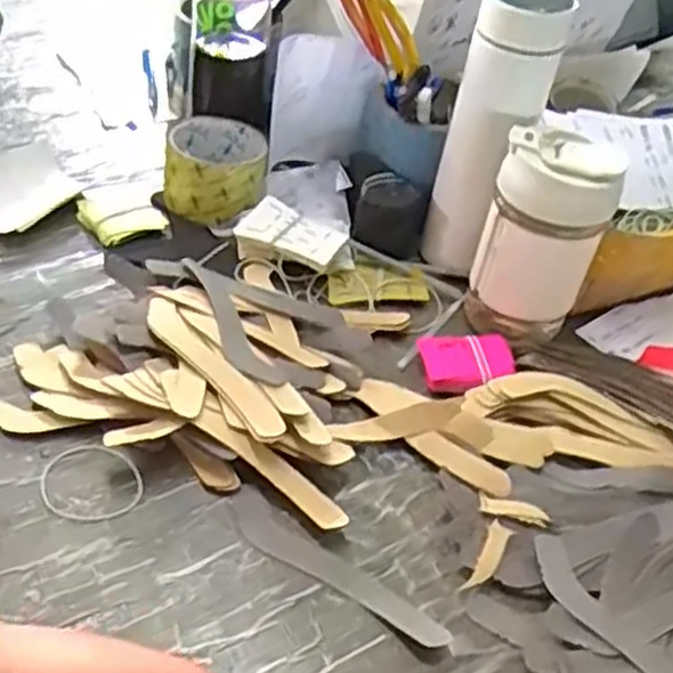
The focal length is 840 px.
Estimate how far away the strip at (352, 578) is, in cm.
48.8
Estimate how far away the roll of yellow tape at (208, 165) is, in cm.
73.2
